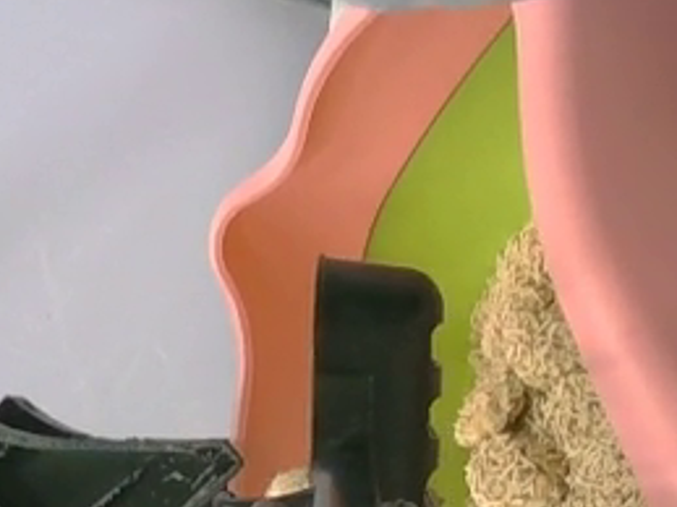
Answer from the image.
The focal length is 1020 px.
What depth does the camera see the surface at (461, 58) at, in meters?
0.397

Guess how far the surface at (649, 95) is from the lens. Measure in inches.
9.1

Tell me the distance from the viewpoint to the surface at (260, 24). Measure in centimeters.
92.4

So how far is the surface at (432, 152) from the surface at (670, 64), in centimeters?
21.0

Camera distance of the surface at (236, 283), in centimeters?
42.8

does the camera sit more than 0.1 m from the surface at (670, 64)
Yes.

